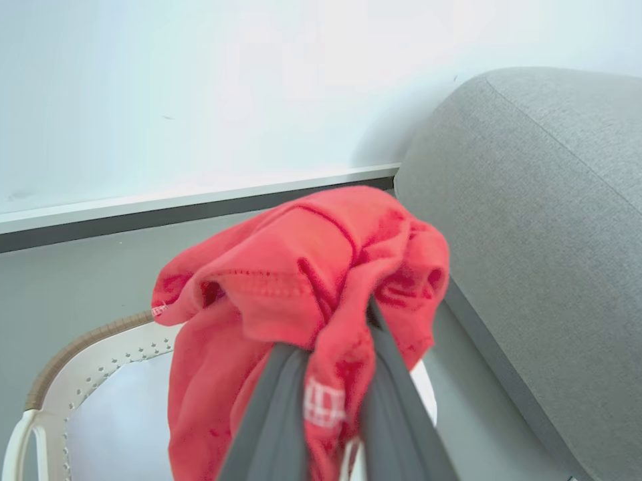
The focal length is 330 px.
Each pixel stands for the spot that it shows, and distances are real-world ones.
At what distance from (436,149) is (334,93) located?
18.3cm

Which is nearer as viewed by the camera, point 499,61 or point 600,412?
point 600,412

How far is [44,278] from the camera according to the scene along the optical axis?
46.4 cm

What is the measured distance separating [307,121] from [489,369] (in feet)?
1.67

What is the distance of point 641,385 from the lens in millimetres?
291

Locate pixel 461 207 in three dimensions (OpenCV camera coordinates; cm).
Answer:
(19.6, -4.6, 45.3)

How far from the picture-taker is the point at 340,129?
0.58 meters

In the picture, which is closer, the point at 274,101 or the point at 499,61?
the point at 274,101

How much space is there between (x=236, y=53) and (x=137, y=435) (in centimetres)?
44.7

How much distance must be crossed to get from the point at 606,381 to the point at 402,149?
0.52m

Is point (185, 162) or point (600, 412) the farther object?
point (185, 162)

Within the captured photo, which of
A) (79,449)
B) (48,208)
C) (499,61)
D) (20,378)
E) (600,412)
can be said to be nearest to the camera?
(79,449)

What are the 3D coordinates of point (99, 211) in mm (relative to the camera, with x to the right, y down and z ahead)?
(-331, -44, 488)

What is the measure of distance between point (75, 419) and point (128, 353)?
0.07 meters

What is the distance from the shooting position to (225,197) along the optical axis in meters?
0.57

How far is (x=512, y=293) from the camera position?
402mm

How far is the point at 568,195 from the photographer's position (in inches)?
13.52

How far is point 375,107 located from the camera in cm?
57.7

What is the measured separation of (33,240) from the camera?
0.48 meters

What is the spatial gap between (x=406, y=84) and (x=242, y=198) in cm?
35.0

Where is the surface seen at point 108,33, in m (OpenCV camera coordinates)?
(-0.225, -0.221, 0.347)

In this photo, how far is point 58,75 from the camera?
1.162ft

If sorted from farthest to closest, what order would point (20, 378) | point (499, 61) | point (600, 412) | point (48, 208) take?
point (499, 61), point (48, 208), point (20, 378), point (600, 412)
